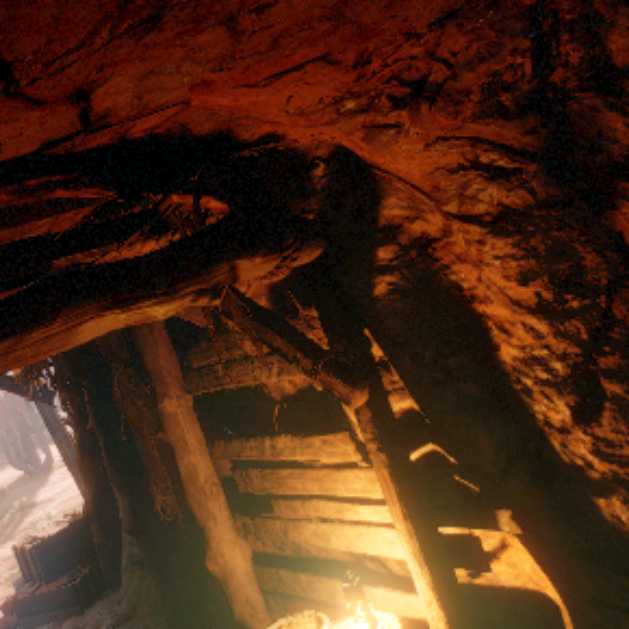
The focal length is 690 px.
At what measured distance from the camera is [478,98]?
3347mm

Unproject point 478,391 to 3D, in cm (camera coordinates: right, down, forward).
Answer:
(101, 49, 456)

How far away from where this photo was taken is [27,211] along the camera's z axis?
12.7 ft

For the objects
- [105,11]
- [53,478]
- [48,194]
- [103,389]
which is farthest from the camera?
[53,478]

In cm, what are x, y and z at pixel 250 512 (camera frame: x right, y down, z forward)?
(-72, 211, 743)

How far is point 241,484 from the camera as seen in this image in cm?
666

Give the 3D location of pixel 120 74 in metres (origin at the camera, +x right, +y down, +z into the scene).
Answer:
(-0.71, -0.87, 2.42)

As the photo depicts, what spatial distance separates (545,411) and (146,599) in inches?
258

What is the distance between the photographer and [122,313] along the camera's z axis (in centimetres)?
341

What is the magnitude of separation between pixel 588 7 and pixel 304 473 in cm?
405

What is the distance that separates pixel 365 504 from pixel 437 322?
175 cm

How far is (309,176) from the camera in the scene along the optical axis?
4.16 meters

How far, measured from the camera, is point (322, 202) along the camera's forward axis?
4.26m

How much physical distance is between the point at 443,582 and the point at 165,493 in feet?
10.1

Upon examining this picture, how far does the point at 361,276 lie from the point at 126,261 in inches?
62.5

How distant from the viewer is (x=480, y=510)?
467 cm

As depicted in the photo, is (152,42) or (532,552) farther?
(532,552)

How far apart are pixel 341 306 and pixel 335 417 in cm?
139

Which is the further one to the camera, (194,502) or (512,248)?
(194,502)

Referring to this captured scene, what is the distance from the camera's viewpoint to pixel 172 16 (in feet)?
6.85

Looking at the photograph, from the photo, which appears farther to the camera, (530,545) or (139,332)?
(139,332)

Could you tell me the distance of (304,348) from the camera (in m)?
4.76

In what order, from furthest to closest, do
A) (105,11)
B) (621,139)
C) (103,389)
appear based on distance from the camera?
(103,389) > (621,139) > (105,11)
